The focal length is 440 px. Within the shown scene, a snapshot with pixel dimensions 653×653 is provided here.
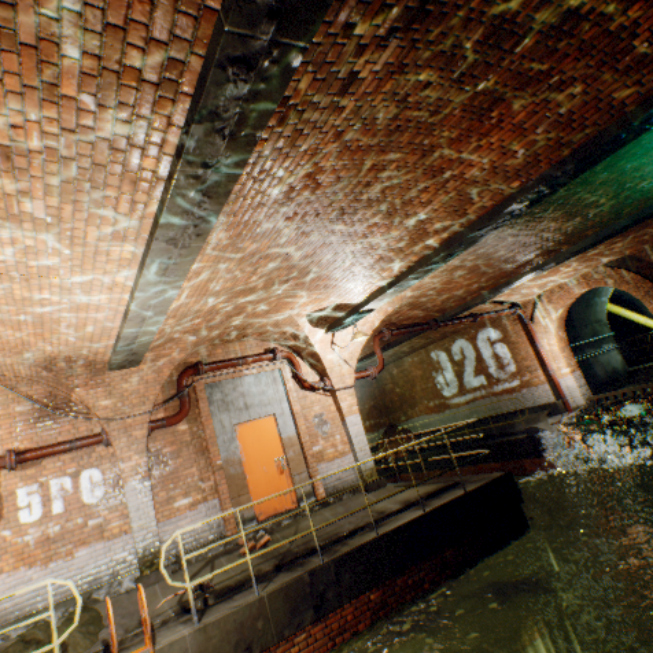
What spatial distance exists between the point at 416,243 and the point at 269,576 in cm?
638

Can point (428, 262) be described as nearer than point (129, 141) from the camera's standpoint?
No

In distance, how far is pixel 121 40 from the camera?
2470mm

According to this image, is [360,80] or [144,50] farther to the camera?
[360,80]

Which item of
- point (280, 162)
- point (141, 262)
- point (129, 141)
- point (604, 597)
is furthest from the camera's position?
point (604, 597)

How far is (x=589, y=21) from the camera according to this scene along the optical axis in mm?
3971

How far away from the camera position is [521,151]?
18.4 ft

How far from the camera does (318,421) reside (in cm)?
1130

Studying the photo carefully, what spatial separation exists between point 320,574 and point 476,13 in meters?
8.02

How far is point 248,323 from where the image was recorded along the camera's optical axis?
9.71 metres

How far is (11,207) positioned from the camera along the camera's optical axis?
3.71m

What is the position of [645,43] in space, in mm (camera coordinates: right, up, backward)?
(3089, 2770, -4331)

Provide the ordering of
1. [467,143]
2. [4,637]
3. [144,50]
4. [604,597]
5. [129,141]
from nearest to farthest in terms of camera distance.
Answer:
[144,50]
[129,141]
[467,143]
[4,637]
[604,597]

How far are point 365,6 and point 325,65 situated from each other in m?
0.47

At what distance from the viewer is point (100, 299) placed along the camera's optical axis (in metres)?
5.63

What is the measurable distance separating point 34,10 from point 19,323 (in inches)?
194

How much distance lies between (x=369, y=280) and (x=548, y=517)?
11797 millimetres

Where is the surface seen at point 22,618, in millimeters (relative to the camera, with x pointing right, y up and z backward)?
(-5017, -4773, -7193)

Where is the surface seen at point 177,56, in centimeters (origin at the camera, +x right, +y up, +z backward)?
(-94, 170, -262)

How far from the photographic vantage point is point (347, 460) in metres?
11.3

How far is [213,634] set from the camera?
6.60 metres

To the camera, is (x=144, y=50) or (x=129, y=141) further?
(x=129, y=141)

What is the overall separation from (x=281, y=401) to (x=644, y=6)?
924cm
